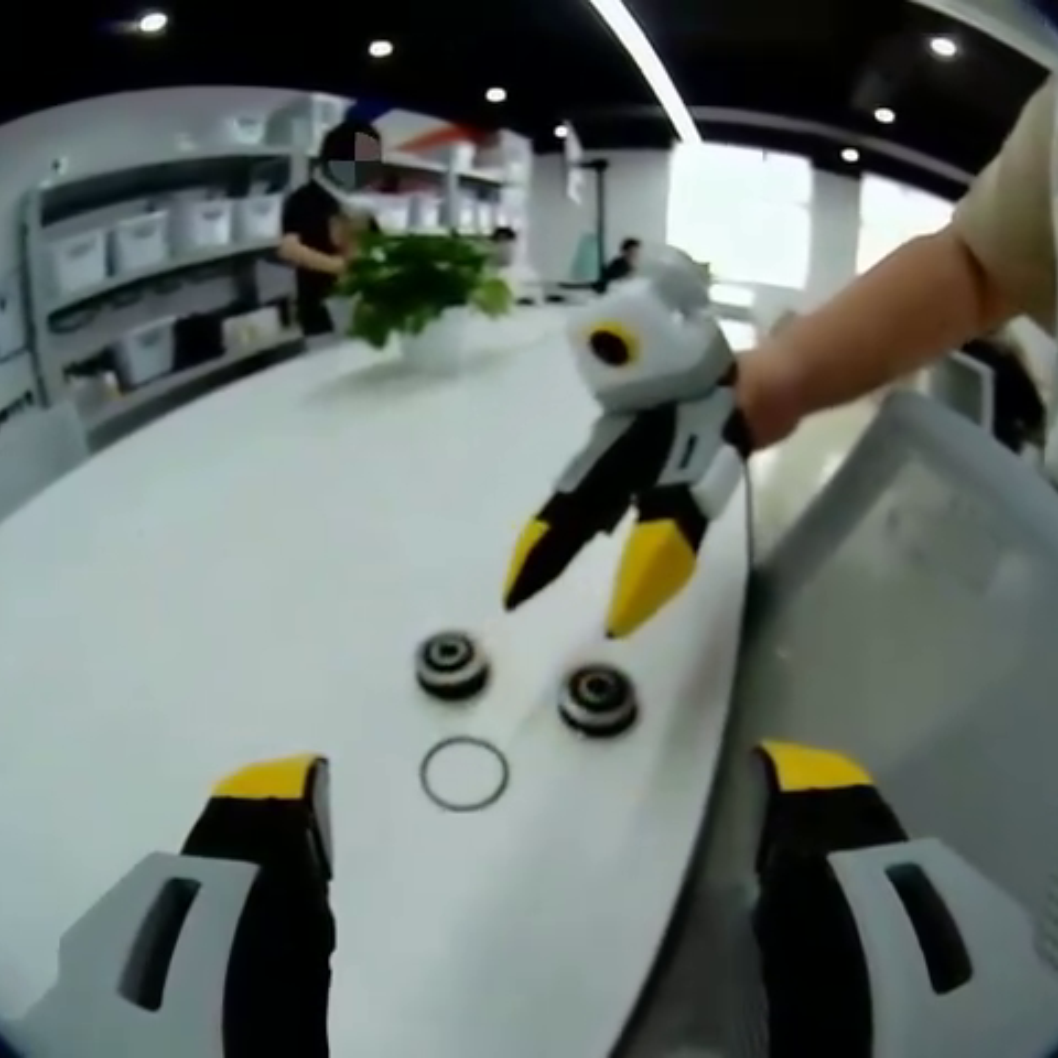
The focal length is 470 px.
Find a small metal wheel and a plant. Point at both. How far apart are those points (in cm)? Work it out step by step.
Small metal wheel: pixel (455, 671), depth ≈ 25.1 cm
Plant: pixel (406, 281), depth ≈ 70.9 cm
Offset across the image ≈ 55.7 cm
Depth offset = 70.9 - 25.1 = 45.8 cm
Total distance = √(offset across the image² + depth offset²) = √(55.7² + 45.8²) = 72.1 cm
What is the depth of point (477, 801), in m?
0.204
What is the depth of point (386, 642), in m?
0.293
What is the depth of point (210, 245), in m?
1.404
